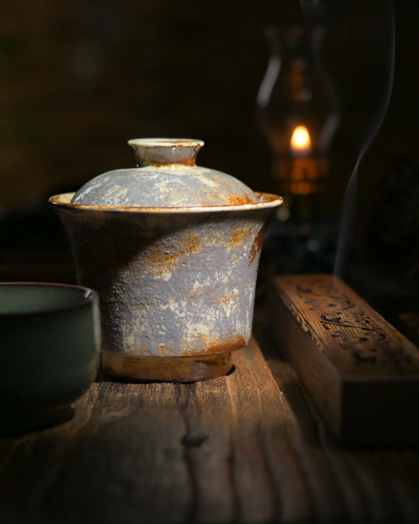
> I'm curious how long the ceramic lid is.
3 in
